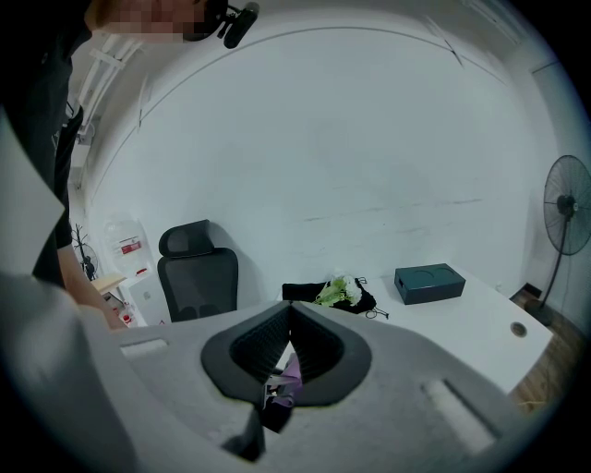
Operator: 30 cm — is the surface at column 271, row 257 closer than that to the camera? (yes/no)
Robot: No.
Operator: What distance separates the surface at column 262, row 246 from the camera?
Robot: 62.8 cm.
Operator: depth of the surface at column 252, row 162
Robot: 55.5 cm.
Operator: Is the surface at column 390, row 300 nearer to the camera than the surface at column 397, row 220, or the other way round?
Robot: The surface at column 390, row 300.
Operator: Depth reading at the surface at column 301, row 160?
Robot: 52.0 cm.
Operator: Tell me if the surface at column 265, row 206 is beyond 110 cm from the camera. (yes/no)
Robot: No.
Operator: The surface at column 262, row 246 and the surface at column 271, row 257: distance?
Robot: 6.4 cm.
